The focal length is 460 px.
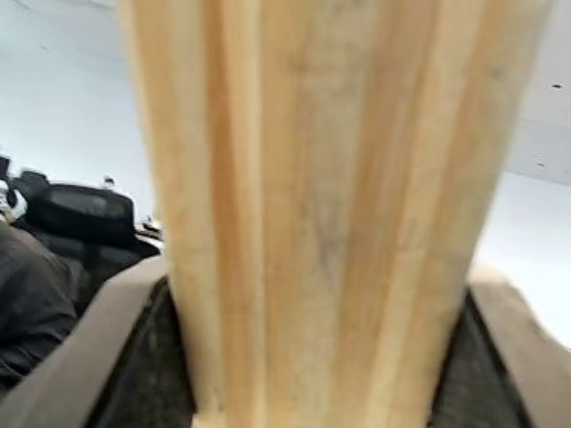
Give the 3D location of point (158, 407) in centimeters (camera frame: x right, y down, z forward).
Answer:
(-1.9, 2.9, 7.1)

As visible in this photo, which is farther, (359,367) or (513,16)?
(359,367)

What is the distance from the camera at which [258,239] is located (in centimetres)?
6.4

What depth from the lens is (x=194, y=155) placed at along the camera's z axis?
6.1 centimetres

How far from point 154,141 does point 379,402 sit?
5.5cm

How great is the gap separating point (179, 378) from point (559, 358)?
0.057 meters

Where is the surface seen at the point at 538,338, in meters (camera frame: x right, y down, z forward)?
(0.034, 0.017, 0.062)

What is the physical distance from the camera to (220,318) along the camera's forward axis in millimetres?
71

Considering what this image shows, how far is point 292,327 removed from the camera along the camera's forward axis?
0.229 feet

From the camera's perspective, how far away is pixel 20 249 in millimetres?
1104

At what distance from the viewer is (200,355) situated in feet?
0.253

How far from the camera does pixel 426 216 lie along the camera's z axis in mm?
60

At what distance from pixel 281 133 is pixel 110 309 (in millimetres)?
38

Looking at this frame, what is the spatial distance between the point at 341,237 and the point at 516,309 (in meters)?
0.029

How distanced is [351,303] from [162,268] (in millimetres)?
33

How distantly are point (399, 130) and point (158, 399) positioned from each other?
5.3 centimetres

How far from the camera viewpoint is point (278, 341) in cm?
7.1

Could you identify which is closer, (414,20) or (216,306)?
(414,20)

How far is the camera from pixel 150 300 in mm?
71

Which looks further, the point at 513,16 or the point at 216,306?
the point at 216,306

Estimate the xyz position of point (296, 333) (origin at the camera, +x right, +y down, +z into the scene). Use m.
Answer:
(0.002, 0.018, 0.070)
